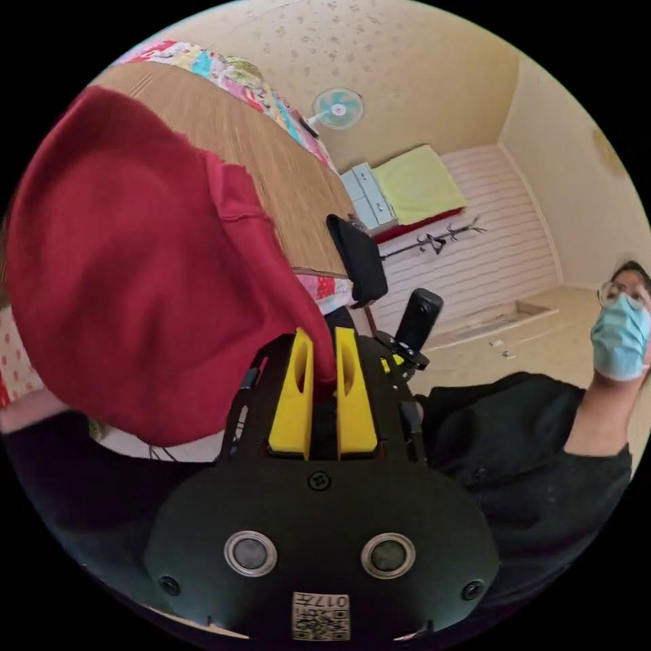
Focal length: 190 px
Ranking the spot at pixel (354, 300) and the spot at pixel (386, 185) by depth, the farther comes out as the spot at pixel (386, 185).
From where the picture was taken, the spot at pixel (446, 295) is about 3.8 meters away.
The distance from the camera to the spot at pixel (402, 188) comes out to 3.2 meters.
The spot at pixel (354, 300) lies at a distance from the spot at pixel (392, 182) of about 3.7 meters.
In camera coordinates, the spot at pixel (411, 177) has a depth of 3.0 meters.
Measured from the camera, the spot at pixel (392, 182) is 3.2 meters away.
